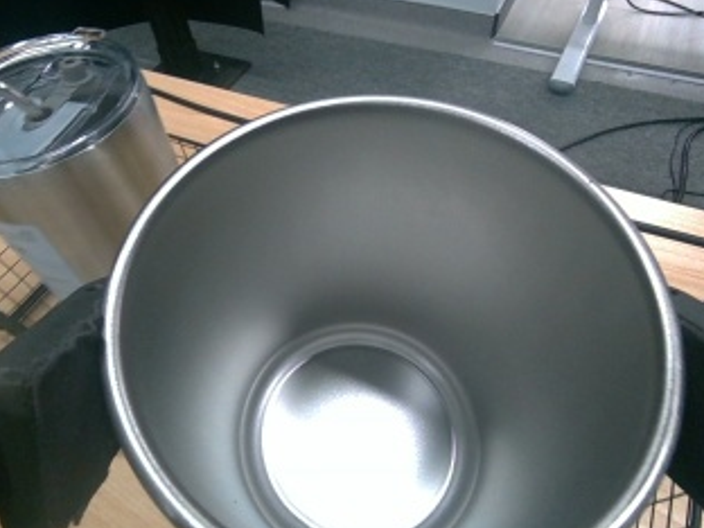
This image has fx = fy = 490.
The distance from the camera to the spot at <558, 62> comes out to 5.1 ft.
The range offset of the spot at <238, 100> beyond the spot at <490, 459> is 1.2 ft.
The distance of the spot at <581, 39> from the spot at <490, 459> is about 5.8 ft.
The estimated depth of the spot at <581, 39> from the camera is 5.1 ft.
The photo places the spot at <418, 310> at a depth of 0.4 ft.
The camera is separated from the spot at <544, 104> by 4.7 ft.
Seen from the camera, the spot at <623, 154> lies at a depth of 4.3 ft.
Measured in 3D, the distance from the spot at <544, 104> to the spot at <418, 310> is 5.0 ft.
